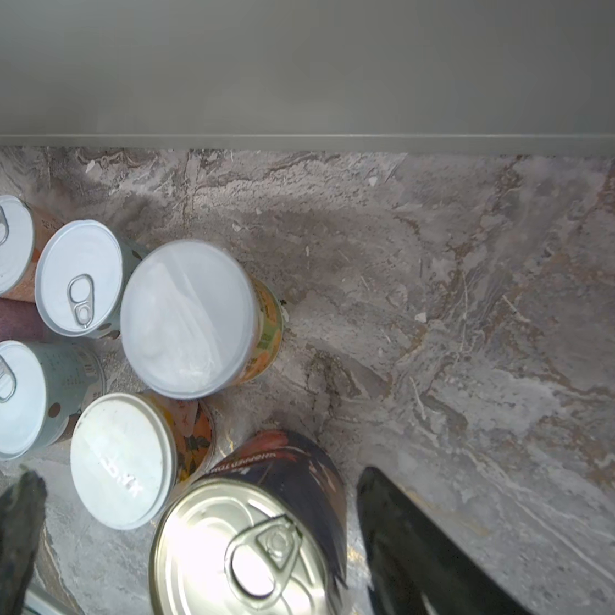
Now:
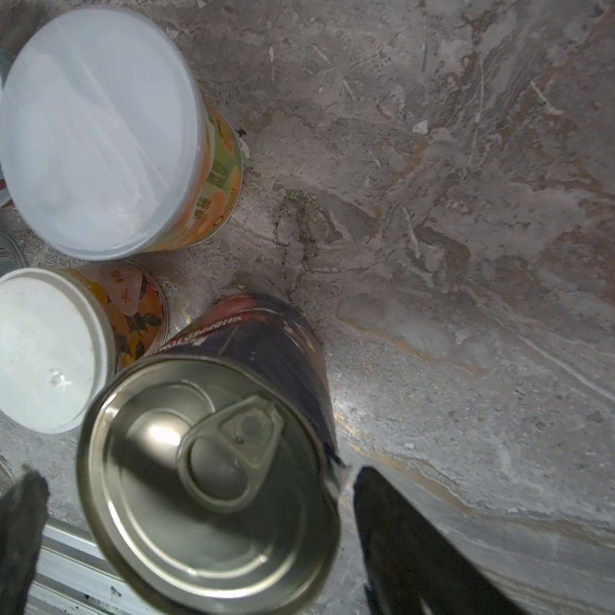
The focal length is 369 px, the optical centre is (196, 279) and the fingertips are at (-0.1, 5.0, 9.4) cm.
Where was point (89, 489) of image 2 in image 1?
[155, 577]
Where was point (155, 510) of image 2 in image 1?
[202, 600]
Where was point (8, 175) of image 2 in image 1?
[123, 330]
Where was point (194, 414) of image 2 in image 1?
[238, 525]
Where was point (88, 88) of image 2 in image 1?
[185, 289]
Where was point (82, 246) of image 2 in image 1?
[166, 387]
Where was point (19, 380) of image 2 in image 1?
[101, 480]
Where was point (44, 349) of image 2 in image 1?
[125, 458]
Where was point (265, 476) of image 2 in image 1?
[286, 582]
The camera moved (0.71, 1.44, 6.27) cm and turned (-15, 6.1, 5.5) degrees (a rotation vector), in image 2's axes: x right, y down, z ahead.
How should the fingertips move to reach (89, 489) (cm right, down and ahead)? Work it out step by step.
Same point in image 1: (155, 577)
Lens distortion: small
Without the rotation = (155, 577) rotated by (15, -6.1, -5.5) degrees = (145, 449)
Parallax in x = 145 - 89 = 56 px
Pixels from centre = 145 - 196 = -51 px
Depth = (focal length × move right - pixels from centre × move ahead) / parallax = (369 × 0.71 - (-51) × 6.27) / 56 = (261.99 - (-319.77)) / 56 = 581.76 / 56 = 10.4 cm
Right of the camera ≈ -3.0 cm
Down from the camera ≈ 5.5 cm
From the fingertips = (right, down, depth) - fingertips = (-3.0, 5.5, 10.4) - (-0.1, 5.0, 9.4) = (-2.9, 0.5, 1.0) cm
Would closing now pinch that exact spot? maybe
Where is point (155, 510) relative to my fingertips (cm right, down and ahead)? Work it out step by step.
Same point in image 1: (202, 600)
Lens distortion: small, but non-square pixels can throw off triangulation
Estimated depth ≈ 10.3 cm
Right of the camera ≈ -1.1 cm
Down from the camera ≈ 6.1 cm
From the fingertips = (right, down, depth) - fingertips = (-1.1, 6.1, 10.3) - (-0.1, 5.0, 9.4) = (-1.0, 1.1, 0.9) cm
Would closing now pinch that exact spot? maybe
